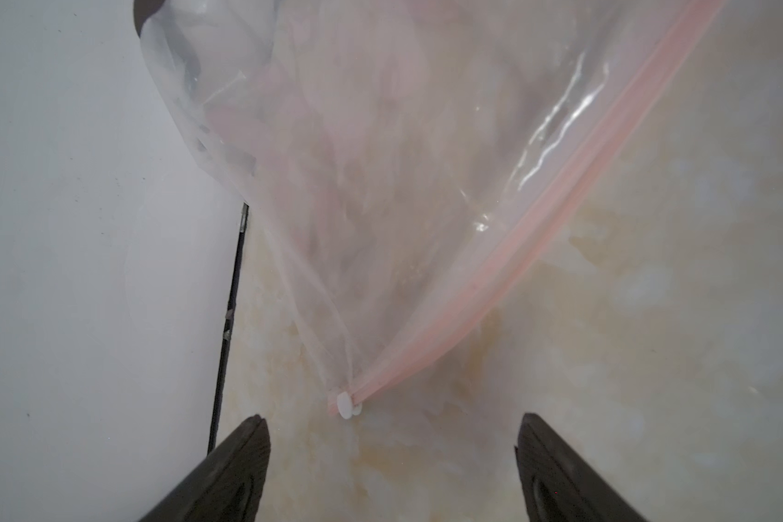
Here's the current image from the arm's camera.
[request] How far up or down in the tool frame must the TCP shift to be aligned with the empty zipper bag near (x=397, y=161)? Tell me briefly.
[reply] You'd move 5.7 cm up.
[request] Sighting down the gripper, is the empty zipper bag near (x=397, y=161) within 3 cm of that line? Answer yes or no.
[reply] no
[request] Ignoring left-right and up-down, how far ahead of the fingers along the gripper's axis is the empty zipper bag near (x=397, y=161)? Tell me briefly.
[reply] Looks like 10.6 cm.
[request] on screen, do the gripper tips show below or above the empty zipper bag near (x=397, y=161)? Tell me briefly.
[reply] In the image, the gripper tips are below the empty zipper bag near (x=397, y=161).
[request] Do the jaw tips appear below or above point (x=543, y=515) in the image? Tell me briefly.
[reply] The jaw tips appear above point (x=543, y=515) in the image.
